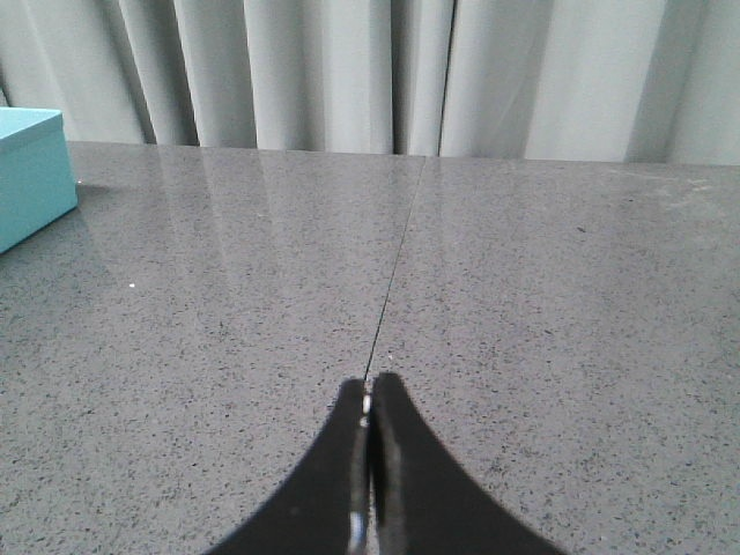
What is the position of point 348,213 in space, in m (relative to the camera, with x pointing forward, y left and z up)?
(0.591, 0.018, 0.053)

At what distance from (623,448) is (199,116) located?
2.160ft

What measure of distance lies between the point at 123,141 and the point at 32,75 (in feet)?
0.476

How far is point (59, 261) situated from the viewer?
0.517 metres

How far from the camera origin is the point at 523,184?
2.111ft

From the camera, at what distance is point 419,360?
1.281 feet

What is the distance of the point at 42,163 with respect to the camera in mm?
555

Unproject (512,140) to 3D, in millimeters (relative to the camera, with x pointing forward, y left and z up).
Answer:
(729, -187, 158)

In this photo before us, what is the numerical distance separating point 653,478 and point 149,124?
0.750m

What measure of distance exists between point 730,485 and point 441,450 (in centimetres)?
29.4

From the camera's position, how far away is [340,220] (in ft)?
1.896

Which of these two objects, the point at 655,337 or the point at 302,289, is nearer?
the point at 655,337

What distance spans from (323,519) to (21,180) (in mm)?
574

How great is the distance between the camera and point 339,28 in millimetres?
669

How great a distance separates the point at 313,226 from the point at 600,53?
383 millimetres

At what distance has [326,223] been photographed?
571 millimetres

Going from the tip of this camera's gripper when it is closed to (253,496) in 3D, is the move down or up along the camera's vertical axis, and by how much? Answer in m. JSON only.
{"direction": "down", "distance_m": 0.090}

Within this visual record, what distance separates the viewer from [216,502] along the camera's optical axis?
0.298 metres

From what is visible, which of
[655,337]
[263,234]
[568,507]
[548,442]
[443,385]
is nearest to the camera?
[568,507]

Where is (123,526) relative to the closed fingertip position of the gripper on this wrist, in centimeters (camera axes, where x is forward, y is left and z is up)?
(17.2, 12.5, -10.0)

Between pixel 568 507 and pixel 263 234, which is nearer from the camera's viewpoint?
pixel 568 507

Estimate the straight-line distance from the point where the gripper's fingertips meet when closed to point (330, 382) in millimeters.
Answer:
262

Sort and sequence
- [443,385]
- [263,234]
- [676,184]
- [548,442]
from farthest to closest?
[676,184], [263,234], [443,385], [548,442]

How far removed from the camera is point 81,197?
64.1cm

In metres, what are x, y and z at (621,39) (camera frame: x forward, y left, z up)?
(0.632, -0.280, 0.246)

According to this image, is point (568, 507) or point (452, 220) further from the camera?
point (452, 220)

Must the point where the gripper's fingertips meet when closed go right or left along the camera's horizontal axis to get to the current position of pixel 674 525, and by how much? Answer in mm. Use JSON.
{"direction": "right", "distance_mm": 148}
